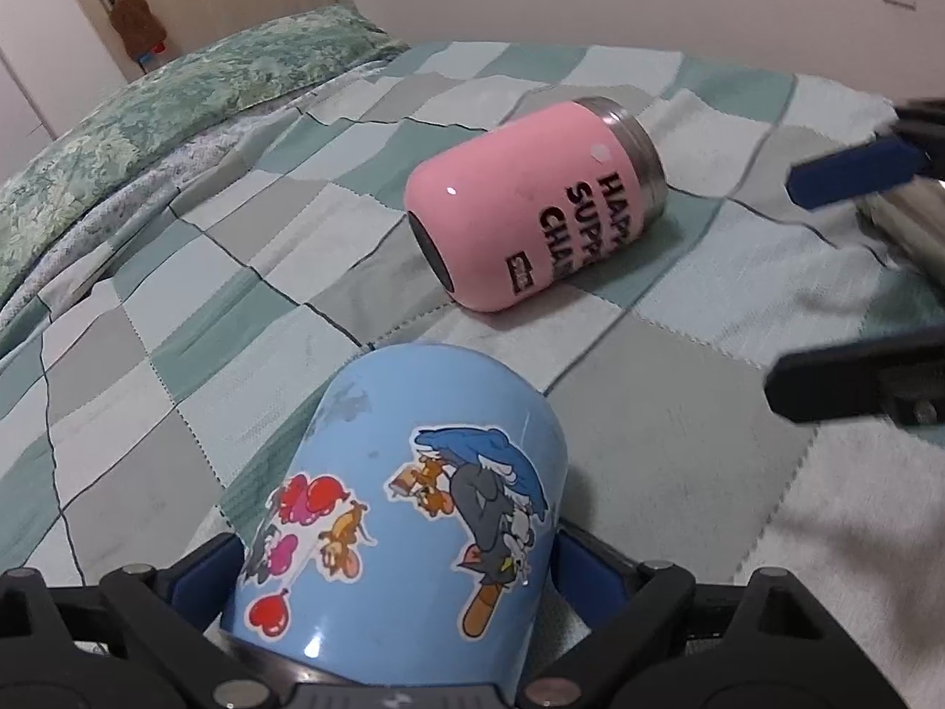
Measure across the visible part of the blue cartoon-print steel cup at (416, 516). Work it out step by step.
Real size: about 6.7 cm
Endpoints: (286, 473), (548, 560)
Size in pixels = sqrt((548 - 286)^2 + (560 - 473)^2) = 276 px
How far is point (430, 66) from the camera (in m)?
0.518
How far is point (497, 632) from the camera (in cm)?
10.6
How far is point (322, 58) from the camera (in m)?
0.633
